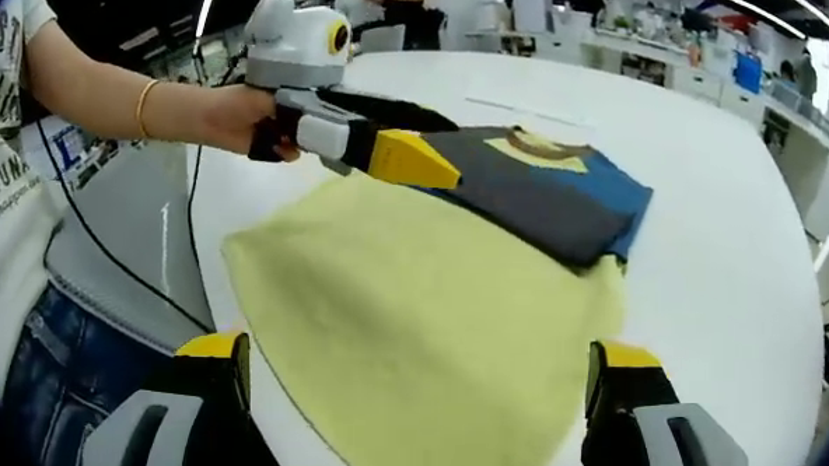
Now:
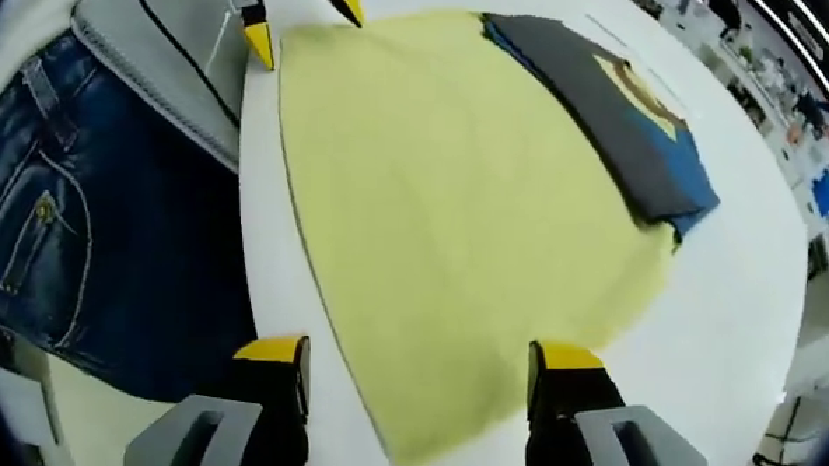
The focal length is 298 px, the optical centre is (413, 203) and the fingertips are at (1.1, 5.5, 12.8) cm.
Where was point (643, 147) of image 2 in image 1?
[557, 199]
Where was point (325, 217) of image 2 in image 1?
[316, 396]
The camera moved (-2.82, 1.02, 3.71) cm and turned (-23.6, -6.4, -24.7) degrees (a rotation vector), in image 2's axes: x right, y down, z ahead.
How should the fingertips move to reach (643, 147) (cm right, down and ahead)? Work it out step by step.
Match in image 1: (557, 199)
Lens distortion: too large to triangulate
Depth by eye: about 21.1 cm
Right of the camera: about 21.2 cm
Down from the camera: about -5.2 cm
Offset = (right, down, depth) - fingertips = (21.2, -5.2, 21.1) - (1.1, 5.5, 12.8) = (20.1, -10.7, 8.3) cm
Between the fingers? no
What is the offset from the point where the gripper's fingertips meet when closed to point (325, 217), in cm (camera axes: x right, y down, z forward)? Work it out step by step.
Match in image 1: (316, 396)
Lens distortion: too large to triangulate
Depth by eye: about 16.0 cm
Right of the camera: about -4.9 cm
Down from the camera: about 0.8 cm
Offset = (right, down, depth) - fingertips = (-4.9, 0.8, 16.0) - (1.1, 5.5, 12.8) = (-6.0, -4.7, 3.2) cm
Between the fingers? no
